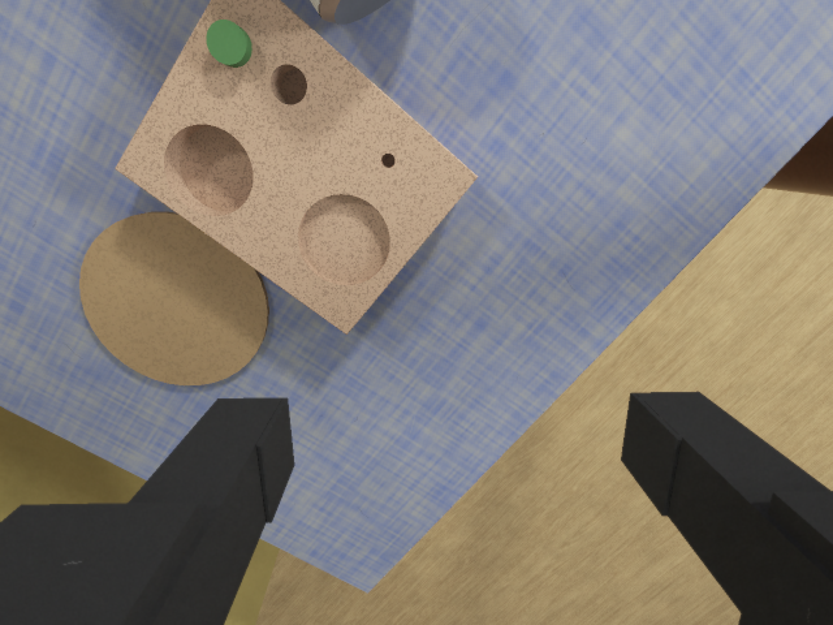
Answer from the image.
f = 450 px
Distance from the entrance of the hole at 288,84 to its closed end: 0.015m
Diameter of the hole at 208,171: 0.041m
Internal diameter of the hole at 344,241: 0.045m
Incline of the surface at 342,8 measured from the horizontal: 89°
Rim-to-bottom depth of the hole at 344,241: 0.006m
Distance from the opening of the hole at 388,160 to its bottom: 0.008m
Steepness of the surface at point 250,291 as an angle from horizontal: 0°
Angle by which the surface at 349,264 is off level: 0°
